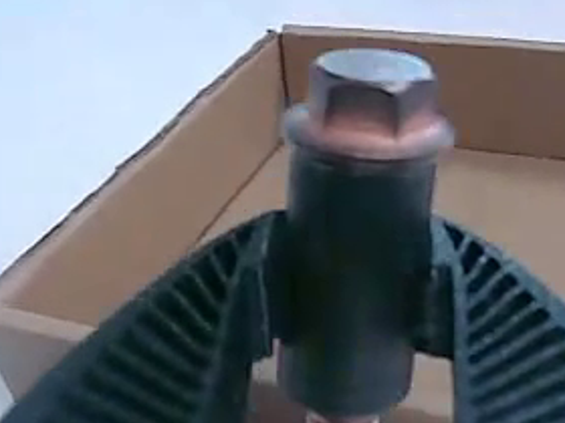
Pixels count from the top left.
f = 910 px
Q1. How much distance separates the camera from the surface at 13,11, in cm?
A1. About 51.3 cm

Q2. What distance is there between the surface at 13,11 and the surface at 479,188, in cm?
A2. About 32.1 cm

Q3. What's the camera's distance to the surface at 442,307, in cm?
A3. About 11.8 cm

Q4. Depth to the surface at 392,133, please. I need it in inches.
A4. About 4.3 in

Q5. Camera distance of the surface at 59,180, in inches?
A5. About 13.8 in

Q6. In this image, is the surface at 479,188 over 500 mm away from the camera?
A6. No

